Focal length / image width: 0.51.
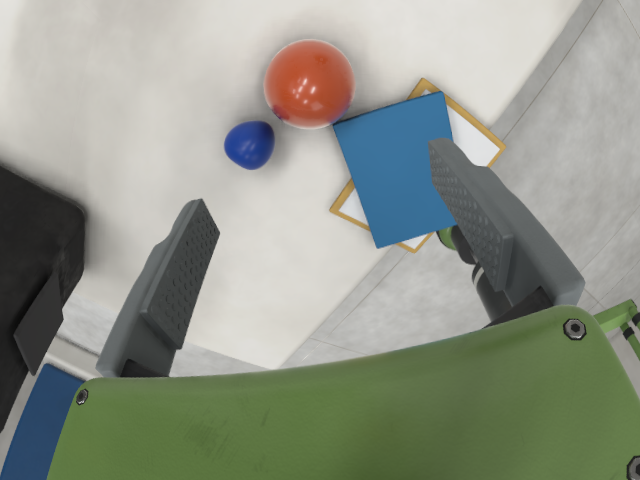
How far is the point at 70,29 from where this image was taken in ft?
0.894

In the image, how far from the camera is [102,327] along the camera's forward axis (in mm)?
1869

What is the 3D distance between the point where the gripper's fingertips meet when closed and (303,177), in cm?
28.9

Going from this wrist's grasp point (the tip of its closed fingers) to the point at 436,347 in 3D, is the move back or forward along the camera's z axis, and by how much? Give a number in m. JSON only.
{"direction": "back", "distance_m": 0.099}

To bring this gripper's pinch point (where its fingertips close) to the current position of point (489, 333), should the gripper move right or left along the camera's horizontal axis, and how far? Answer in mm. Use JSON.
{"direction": "right", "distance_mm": 28}

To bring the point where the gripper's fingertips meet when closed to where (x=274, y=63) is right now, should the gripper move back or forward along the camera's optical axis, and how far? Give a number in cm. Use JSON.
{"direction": "forward", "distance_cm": 14.5}

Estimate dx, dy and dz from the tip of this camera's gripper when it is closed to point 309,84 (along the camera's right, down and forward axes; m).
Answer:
(-0.008, -0.119, 0.129)

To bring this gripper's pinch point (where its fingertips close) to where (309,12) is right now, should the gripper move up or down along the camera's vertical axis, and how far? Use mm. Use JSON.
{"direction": "up", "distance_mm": 228}

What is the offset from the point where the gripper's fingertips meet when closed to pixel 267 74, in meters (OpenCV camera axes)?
(-0.051, -0.145, 0.154)

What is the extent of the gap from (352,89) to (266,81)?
0.290 feet

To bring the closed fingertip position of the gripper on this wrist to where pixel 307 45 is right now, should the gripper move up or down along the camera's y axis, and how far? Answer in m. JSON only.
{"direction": "up", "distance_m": 0.168}

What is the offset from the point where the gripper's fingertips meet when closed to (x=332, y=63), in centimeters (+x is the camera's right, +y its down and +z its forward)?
(1.4, -14.6, 13.6)

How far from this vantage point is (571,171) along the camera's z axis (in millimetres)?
1209

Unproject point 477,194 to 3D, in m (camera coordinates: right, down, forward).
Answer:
(0.049, -0.014, 0.092)

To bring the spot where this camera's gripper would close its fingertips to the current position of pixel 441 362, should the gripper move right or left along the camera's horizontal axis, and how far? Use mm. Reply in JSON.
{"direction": "right", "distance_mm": 19}

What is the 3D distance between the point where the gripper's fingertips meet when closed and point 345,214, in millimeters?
311

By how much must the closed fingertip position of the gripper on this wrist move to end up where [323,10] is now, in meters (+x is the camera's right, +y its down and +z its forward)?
(0.006, -0.230, 0.153)

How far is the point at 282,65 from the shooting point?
28.1cm

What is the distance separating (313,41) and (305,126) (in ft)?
0.301

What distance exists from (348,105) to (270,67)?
9.0 centimetres
